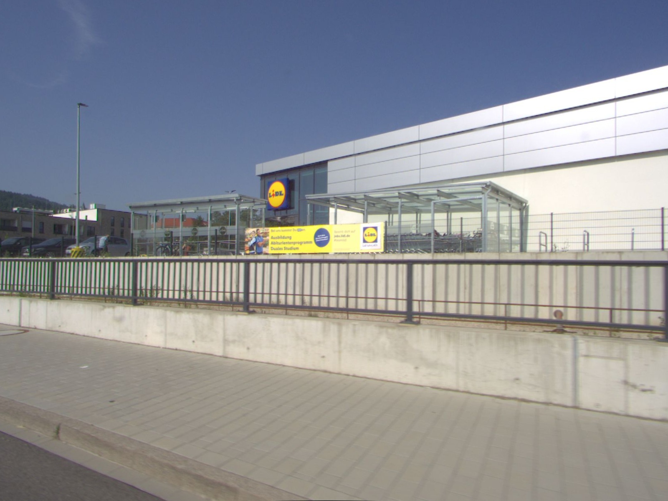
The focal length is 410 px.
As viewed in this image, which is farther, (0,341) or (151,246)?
(151,246)

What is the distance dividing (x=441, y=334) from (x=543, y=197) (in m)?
11.2

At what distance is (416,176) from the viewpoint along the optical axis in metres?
21.7

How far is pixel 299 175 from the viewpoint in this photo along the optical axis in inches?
1075

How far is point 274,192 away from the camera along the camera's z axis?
28198 mm

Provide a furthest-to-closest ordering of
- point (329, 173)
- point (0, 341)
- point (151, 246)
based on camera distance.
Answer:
point (329, 173), point (151, 246), point (0, 341)

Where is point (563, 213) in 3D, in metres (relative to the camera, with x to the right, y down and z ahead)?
(9.67, -1.47, 17.59)

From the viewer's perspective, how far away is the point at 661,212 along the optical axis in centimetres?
1558

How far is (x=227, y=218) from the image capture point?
32.3 m

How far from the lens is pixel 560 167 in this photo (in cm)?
1777

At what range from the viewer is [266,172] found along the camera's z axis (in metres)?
29.2

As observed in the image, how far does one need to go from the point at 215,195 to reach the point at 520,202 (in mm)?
13413

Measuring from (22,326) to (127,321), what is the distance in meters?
3.00

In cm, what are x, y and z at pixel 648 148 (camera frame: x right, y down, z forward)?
(1180, -370, 1576)

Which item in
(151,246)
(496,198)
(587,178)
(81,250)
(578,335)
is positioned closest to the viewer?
(578,335)

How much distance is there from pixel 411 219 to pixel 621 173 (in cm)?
922

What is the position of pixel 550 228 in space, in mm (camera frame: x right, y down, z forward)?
(9283, -917, 17903)

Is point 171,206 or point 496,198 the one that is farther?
point 171,206

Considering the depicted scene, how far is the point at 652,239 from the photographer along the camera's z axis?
617 inches

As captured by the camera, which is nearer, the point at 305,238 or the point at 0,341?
the point at 0,341

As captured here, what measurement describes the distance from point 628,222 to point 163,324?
56.6 feet

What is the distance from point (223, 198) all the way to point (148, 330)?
471 inches

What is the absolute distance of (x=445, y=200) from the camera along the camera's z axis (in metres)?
18.9
